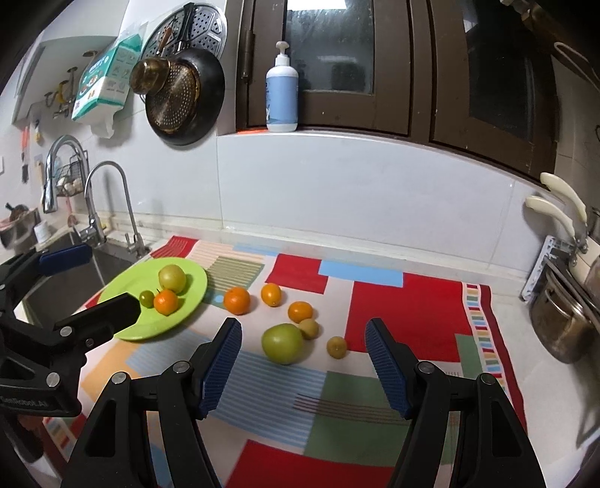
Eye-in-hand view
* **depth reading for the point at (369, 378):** 24.2cm
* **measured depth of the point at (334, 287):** 39.7cm
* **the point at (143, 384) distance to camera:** 6.1cm
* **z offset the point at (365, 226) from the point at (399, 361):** 33.6cm
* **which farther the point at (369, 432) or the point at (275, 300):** the point at (275, 300)
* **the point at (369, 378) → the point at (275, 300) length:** 17.5cm
